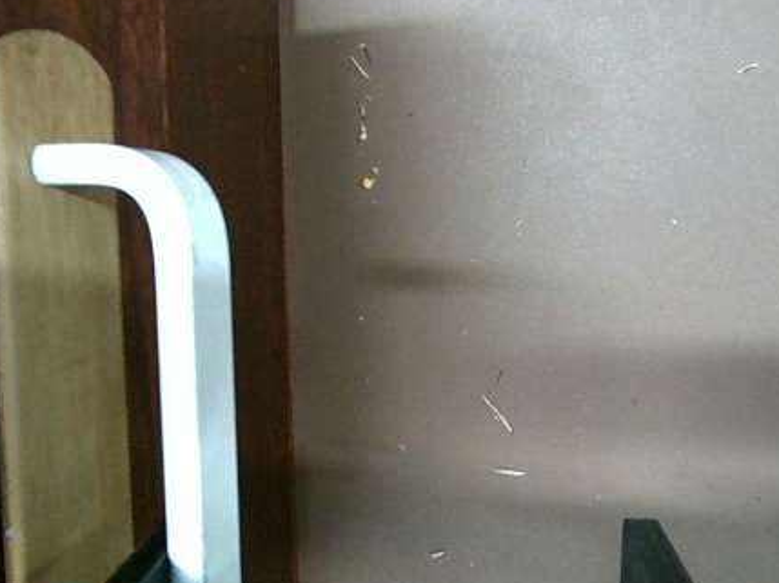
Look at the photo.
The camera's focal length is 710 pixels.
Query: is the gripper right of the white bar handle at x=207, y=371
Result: yes
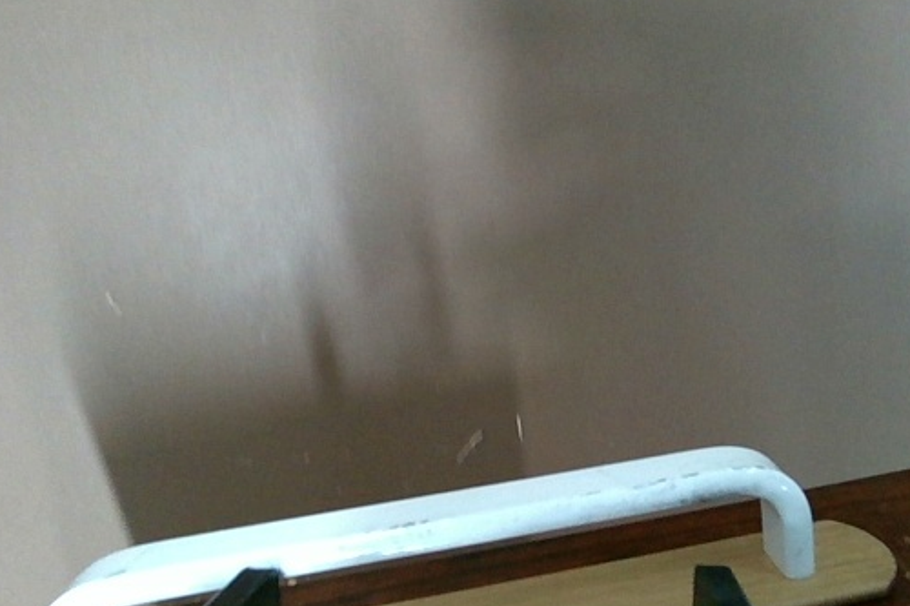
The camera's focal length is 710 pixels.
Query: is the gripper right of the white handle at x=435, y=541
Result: yes
